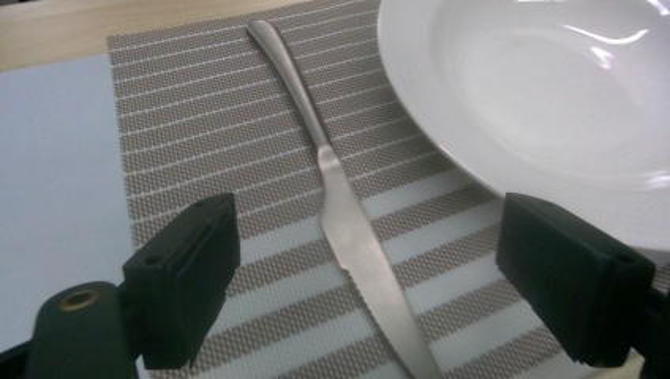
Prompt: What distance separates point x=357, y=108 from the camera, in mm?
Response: 188 mm

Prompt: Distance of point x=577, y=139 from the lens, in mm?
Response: 178 mm

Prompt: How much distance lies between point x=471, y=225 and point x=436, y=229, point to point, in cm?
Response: 1.7 cm

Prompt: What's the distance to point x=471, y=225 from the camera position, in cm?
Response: 15.9 cm

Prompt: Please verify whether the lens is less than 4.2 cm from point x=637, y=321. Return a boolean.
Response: False

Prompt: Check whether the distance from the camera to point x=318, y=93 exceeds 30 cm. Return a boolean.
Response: False

